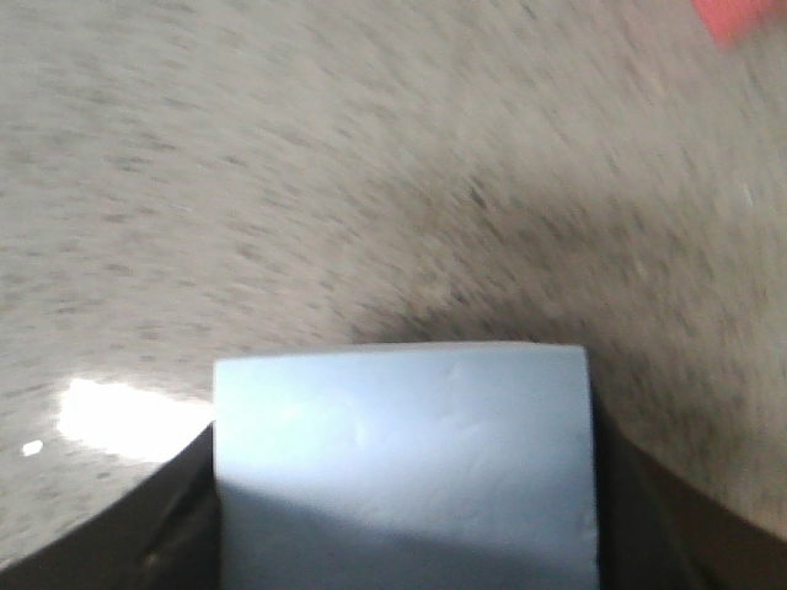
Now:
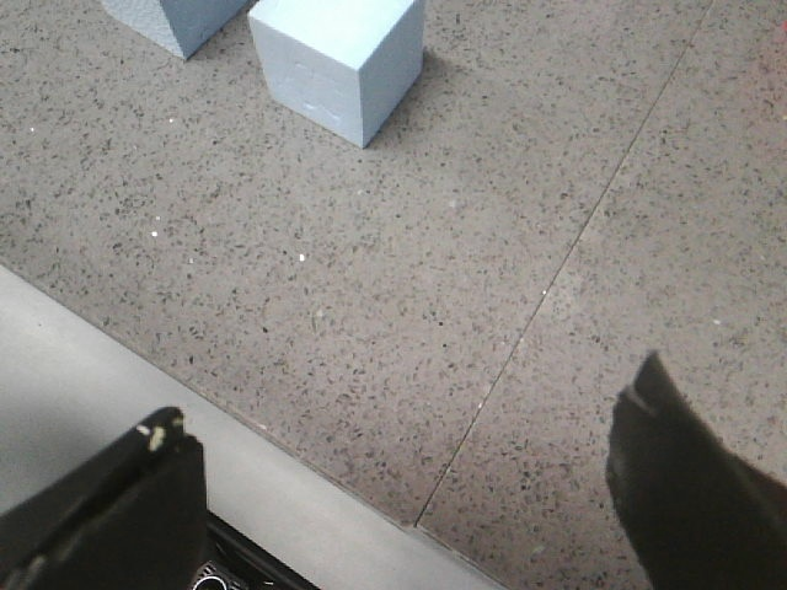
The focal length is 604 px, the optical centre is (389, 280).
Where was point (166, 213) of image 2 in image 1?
out of view
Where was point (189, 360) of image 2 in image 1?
out of view
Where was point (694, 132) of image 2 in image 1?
[528, 175]
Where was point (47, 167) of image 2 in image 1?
out of view
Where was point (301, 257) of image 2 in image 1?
out of view
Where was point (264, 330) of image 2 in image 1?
out of view
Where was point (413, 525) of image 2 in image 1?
out of view
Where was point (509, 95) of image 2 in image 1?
[226, 193]
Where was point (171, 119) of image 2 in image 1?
out of view
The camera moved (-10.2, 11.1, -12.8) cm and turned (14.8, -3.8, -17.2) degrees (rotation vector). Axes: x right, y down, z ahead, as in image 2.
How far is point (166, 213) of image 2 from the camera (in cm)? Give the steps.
Same point in image 1: out of view, so can't triangulate
Estimated depth ≈ 30.2 cm
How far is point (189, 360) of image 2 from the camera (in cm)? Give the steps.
Same point in image 1: out of view, so can't triangulate
Estimated depth ≈ 27.4 cm
